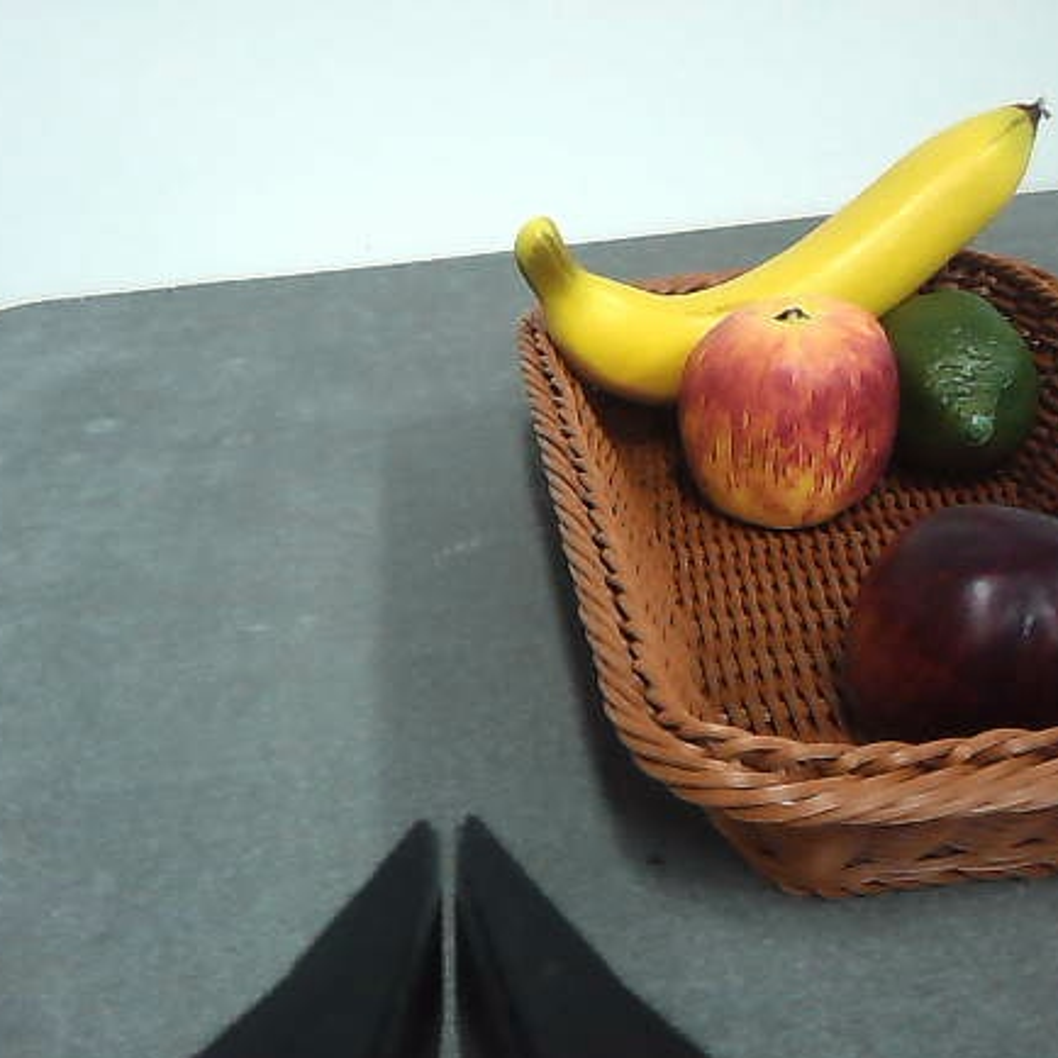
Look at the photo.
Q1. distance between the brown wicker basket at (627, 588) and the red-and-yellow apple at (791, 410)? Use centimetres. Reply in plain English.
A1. About 11.3 cm apart.

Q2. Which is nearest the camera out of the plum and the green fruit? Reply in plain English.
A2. Pretty sure it's the plum.

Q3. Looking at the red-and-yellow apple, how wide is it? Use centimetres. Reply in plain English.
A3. Around 6.7 cm, I'd say.

